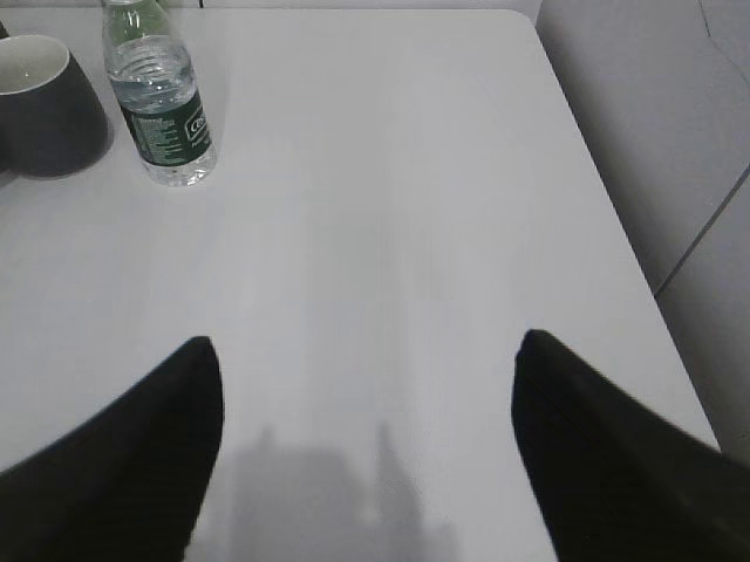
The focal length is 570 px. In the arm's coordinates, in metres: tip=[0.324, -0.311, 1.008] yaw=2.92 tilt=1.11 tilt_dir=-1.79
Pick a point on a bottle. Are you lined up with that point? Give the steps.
Bottle: pixel (147, 59)
Where the gripper would land if lowered vertically: below the image
Error right in the image ~ -0.146 m
Error up in the image ~ 0.297 m
Image right, in the arm's axes = (cos(yaw), sin(yaw)) = (cos(2.92), sin(2.92)) = (-0.976, 0.220)
Image up, in the arm's axes = (-sin(yaw), cos(yaw)) = (-0.220, -0.976)
Move = error right * image right + error up * image up = -0.146 * (-0.976, 0.220) + 0.297 * (-0.220, -0.976) = (0.077, -0.322) m
Goal = tip + move = (0.324, -0.311) + (0.077, -0.322) = (0.401, -0.633) m
Distance to move = sqrt(0.077**2 + (-0.322)**2) = 0.331 m
Lined up (within 0.02 m)? 0.331 >= 0.02, so no
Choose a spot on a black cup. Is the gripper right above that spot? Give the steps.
Black cup: pixel (53, 120)
Where the gripper would land if lowered vertically: below the image
Error right in the image ~ -0.226 m
Error up in the image ~ 0.293 m
Image right, in the arm's axes = (cos(yaw), sin(yaw)) = (cos(2.92), sin(2.92)) = (-0.976, 0.220)
Image up, in the arm's axes = (-sin(yaw), cos(yaw)) = (-0.220, -0.976)
Move = error right * image right + error up * image up = -0.226 * (-0.976, 0.220) + 0.293 * (-0.220, -0.976) = (0.156, -0.336) m
Goal = tip + move = (0.324, -0.311) + (0.156, -0.336) = (0.480, -0.647) m
Distance to move = sqrt(0.156**2 + (-0.336)**2) = 0.370 m
Lined up (within 0.02 m)? 0.370 >= 0.02, so no
